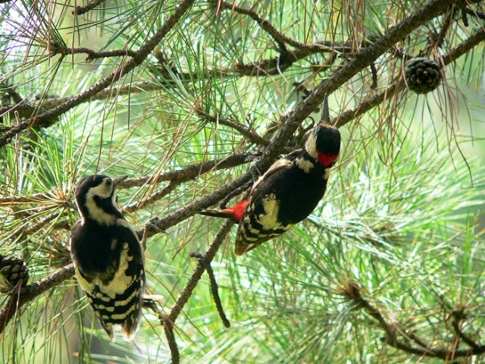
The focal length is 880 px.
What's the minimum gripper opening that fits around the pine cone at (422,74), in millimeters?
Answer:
44
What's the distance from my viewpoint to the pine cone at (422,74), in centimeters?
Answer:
101.9
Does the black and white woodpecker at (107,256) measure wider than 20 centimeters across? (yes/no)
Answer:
no
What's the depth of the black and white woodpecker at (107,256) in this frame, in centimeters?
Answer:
112.2
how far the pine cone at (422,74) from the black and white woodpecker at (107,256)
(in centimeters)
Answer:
44.9
